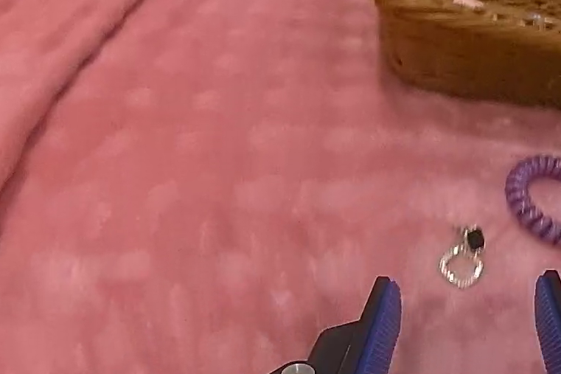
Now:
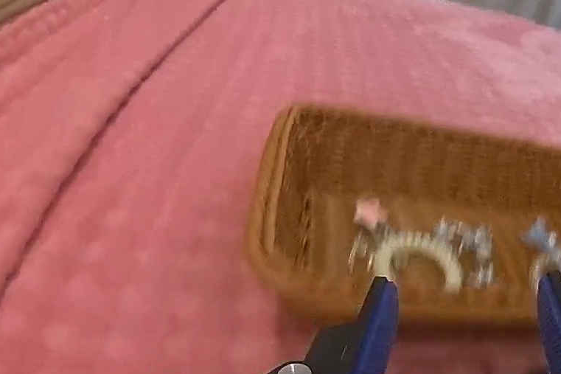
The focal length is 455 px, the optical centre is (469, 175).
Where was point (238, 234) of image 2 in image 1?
[334, 17]
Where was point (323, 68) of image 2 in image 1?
out of view
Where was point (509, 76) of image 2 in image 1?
out of view
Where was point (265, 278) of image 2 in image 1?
out of view
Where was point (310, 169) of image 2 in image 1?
out of view
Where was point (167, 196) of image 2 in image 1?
out of view
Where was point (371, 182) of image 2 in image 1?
out of view
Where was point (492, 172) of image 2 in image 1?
out of view
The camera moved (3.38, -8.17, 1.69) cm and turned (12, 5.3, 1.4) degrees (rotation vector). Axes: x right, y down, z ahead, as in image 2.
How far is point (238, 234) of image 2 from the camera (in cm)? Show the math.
In image 1: (334, 17)
Lens distortion: too large to triangulate
Depth ≈ 26.8 cm
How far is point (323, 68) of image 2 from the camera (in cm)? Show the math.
In image 1: out of view, so can't triangulate
Depth ≈ 55.8 cm
